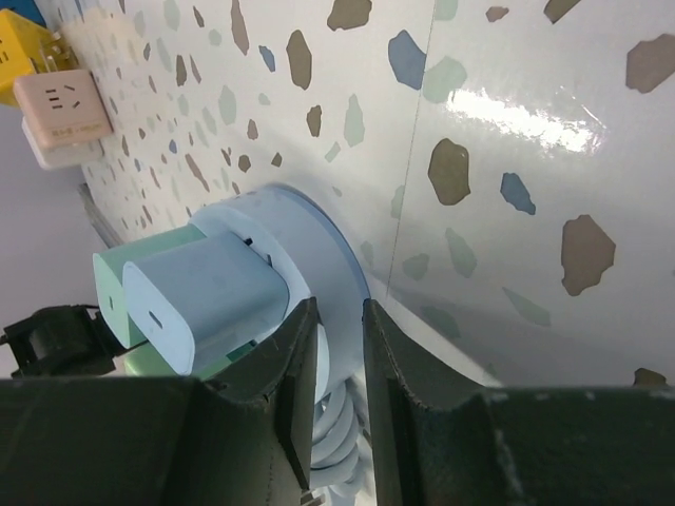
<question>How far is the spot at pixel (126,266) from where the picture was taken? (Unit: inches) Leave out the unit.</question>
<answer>5.7</answer>
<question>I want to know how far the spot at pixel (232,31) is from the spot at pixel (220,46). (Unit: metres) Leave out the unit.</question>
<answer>0.014</answer>
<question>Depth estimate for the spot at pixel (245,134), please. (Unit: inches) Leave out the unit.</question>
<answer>7.7</answer>
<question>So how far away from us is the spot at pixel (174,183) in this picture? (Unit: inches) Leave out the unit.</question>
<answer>12.0</answer>
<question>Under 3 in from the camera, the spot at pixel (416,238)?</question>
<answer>No.</answer>
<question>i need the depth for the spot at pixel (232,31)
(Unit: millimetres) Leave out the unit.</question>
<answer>170</answer>
